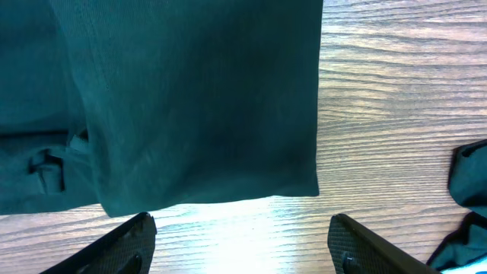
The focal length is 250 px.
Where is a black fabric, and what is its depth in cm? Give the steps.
Pixel: (186, 77)
Endpoints: (41, 108), (316, 108)
Size in the image = 316 − 41 = 275 px
True size ≈ 21.8 cm
Depth = focal length × true size ÷ size in the image = 250 × 21.8 ÷ 275 = 19.8 cm
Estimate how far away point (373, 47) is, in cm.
17.5
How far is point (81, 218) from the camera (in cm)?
24.9
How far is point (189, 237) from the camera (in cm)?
25.7
